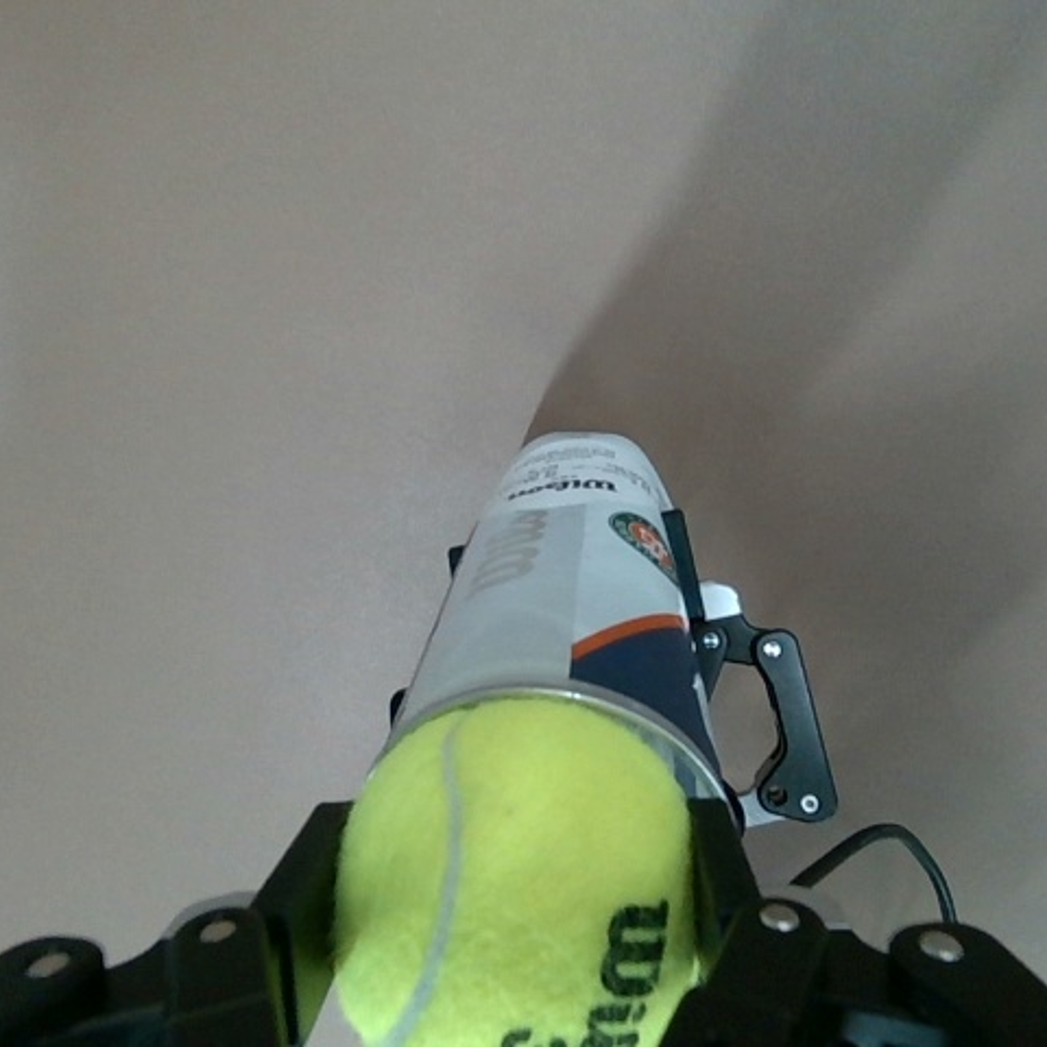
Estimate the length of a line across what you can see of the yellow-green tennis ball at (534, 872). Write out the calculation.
Physical span: about 5.6 cm
Endpoints: (339, 872), (690, 872)
Span in pixels = 690 - 339 = 351 px
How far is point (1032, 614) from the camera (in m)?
0.361
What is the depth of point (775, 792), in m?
0.265
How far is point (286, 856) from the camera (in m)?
0.135
